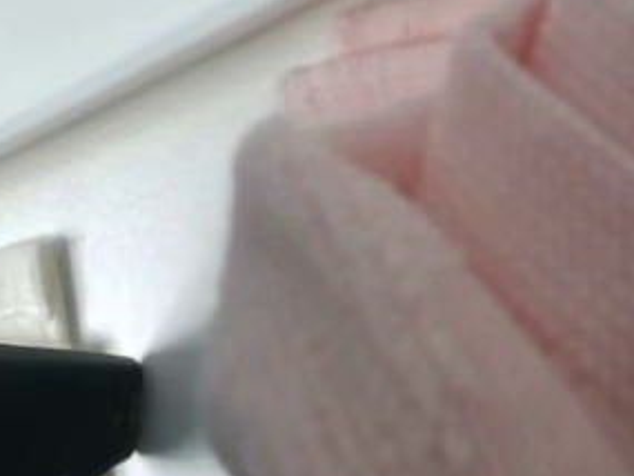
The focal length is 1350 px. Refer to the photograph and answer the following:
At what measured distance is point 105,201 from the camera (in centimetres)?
25.5

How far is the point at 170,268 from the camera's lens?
0.242m

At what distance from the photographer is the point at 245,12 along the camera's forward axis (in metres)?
0.219

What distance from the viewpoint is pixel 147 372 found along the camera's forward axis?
0.817 feet

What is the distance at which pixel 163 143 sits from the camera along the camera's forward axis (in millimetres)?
240

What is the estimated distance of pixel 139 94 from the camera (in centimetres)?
24.4

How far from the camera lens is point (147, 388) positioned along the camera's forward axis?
24.9cm

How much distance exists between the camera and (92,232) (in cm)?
25.9

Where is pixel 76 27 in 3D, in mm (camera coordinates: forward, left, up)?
(256, 45, 39)

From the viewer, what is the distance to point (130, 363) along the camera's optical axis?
24.2 cm

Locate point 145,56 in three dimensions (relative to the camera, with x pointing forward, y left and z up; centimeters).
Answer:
(24.2, 3.0, 3.2)
